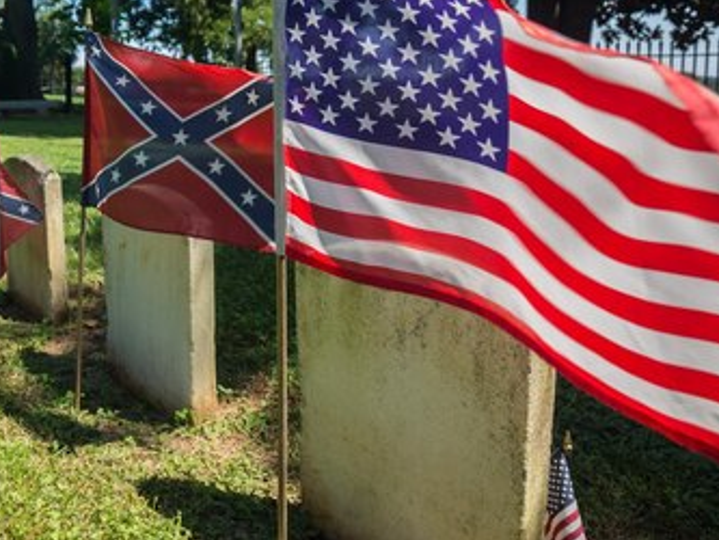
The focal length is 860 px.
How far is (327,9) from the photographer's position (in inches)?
96.0

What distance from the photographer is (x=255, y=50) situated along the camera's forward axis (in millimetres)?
35014

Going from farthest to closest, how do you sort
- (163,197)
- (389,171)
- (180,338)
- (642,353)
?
(180,338)
(163,197)
(389,171)
(642,353)

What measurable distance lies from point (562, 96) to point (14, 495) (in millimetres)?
2643

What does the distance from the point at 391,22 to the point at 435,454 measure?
1.42 metres

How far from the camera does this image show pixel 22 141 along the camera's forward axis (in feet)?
58.4

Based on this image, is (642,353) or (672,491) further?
(672,491)

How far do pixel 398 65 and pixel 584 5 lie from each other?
12902mm

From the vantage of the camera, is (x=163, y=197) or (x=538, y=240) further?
(x=163, y=197)

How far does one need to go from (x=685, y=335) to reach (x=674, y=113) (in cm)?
47

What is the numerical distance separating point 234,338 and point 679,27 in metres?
15.6

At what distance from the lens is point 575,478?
3.98 m

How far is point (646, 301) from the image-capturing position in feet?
6.57

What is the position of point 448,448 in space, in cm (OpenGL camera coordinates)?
(28, -58, -290)

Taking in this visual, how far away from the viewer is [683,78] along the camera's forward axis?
76.1 inches

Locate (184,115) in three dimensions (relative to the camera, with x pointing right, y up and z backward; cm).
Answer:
(-75, 67, -363)

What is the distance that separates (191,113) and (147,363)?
165cm

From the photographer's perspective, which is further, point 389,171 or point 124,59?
point 124,59

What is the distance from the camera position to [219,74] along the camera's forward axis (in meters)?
3.60

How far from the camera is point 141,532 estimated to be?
3.24 meters

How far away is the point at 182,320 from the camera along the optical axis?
14.2 feet

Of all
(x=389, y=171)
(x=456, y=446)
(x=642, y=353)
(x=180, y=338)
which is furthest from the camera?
(x=180, y=338)

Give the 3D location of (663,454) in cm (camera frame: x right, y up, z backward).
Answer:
(140, -86, -428)
